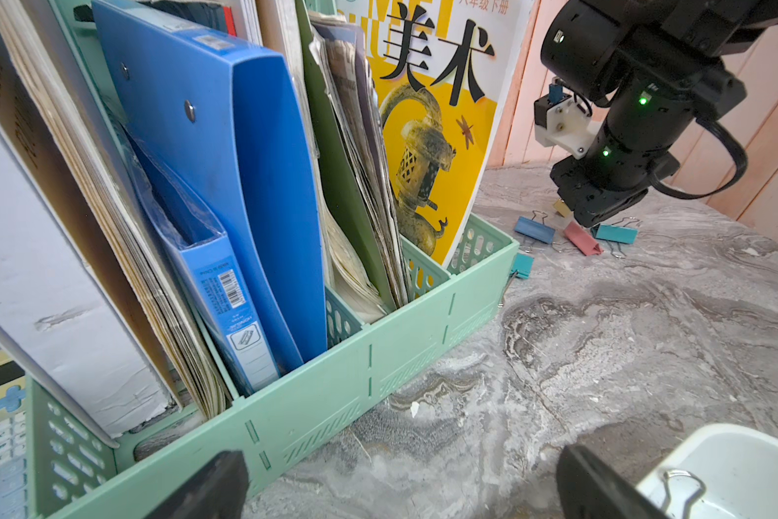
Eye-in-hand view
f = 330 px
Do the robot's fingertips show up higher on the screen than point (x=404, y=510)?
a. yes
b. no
a
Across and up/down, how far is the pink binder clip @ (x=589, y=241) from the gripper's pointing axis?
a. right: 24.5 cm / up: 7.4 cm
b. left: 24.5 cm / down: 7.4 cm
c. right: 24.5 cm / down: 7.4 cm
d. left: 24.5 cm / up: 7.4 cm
c
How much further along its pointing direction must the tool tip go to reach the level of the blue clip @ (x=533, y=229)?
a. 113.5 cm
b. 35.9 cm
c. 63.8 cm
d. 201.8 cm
b
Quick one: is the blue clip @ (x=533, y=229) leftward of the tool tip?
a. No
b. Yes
a
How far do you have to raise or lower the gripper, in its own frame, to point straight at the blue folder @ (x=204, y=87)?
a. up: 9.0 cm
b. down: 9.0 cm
a
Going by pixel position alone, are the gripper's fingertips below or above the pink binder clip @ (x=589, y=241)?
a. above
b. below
b
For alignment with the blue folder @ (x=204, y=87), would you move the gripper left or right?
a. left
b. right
a
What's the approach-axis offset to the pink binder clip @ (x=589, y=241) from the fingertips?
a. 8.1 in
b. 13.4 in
b
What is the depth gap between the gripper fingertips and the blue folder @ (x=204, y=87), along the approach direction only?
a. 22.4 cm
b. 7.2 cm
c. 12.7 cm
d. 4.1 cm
b
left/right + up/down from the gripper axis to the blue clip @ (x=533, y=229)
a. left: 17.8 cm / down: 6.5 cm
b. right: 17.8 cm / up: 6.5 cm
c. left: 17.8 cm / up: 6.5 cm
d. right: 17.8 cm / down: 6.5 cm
d
